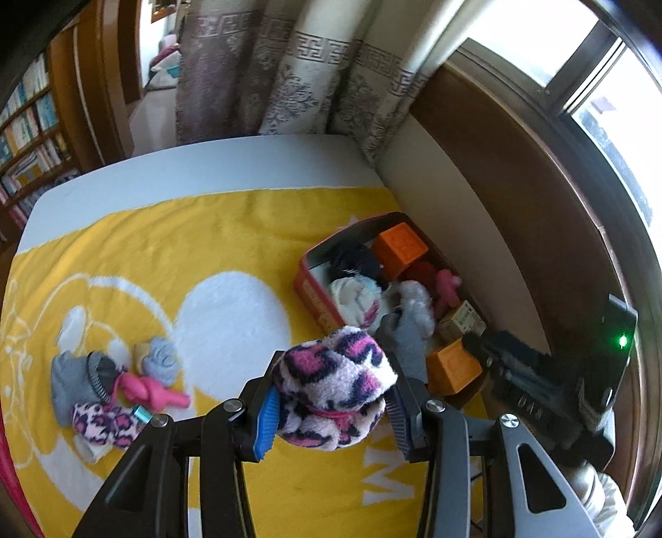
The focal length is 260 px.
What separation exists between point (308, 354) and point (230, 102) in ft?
1.927

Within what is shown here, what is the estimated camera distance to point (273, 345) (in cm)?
27.4

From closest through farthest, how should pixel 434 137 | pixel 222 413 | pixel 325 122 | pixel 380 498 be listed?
pixel 222 413
pixel 380 498
pixel 434 137
pixel 325 122

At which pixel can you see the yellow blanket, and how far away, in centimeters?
[198, 231], 30.7 centimeters

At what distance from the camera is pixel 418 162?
14.36 inches

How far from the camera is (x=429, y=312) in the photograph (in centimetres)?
29.5

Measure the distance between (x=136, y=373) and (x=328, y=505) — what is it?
0.259 meters

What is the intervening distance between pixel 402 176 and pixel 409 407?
0.422 meters

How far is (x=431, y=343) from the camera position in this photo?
32.0 cm

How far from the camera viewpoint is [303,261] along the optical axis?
0.263m

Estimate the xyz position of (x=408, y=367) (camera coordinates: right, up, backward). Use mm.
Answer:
(75, -79, -249)

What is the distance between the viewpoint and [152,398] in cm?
17.9

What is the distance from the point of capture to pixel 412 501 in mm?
223

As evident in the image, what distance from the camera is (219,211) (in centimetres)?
32.9

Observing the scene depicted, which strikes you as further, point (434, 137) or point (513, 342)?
point (434, 137)

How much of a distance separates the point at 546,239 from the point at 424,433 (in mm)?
264

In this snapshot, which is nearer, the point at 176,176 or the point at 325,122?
the point at 176,176

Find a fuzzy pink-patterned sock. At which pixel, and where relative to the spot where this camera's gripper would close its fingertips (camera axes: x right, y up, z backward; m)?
(335, 392), offset (0.000, 0.002, 0.053)

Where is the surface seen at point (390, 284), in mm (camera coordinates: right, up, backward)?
(74, 10, -338)
